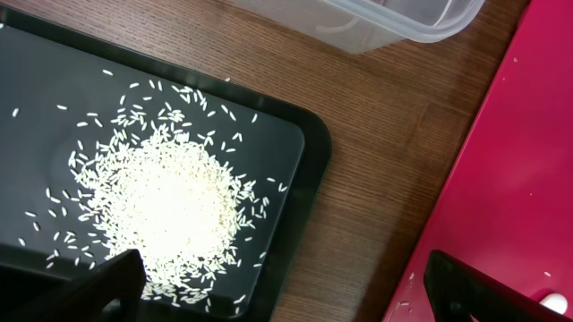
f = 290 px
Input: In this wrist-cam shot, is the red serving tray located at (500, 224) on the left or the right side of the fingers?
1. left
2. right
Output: 2
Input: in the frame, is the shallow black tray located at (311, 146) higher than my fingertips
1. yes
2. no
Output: 1
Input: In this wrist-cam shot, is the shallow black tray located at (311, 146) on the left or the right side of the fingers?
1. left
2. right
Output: 2
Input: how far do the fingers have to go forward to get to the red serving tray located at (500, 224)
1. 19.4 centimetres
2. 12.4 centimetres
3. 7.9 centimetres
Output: 2
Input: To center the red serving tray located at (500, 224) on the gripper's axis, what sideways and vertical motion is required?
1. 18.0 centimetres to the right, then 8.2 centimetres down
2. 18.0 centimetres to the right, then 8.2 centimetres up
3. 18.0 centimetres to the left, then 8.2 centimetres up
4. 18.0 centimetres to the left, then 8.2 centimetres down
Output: 1
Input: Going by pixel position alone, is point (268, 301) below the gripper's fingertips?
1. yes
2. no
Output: 1
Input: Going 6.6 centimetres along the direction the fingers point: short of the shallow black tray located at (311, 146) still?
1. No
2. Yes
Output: 2
